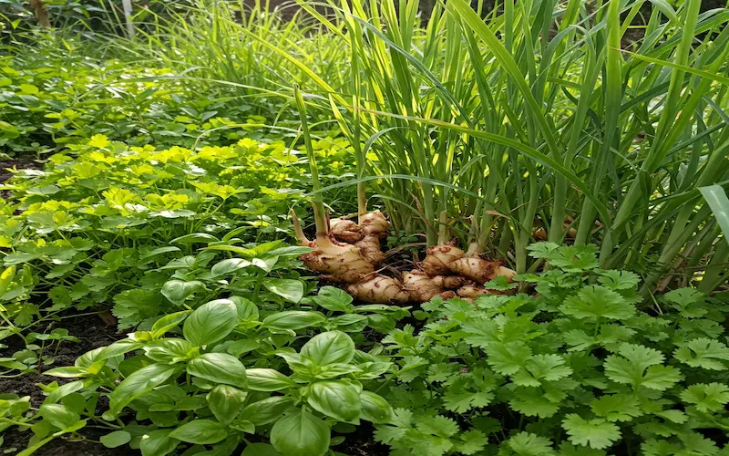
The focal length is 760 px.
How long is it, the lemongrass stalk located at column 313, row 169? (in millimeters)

169

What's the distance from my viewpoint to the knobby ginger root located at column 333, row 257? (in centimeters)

82.3

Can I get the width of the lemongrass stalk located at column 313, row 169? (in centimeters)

0.8

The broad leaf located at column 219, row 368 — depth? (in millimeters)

528

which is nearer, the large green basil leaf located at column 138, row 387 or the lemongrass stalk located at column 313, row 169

large green basil leaf

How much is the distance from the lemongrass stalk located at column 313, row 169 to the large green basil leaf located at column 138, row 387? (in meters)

0.352

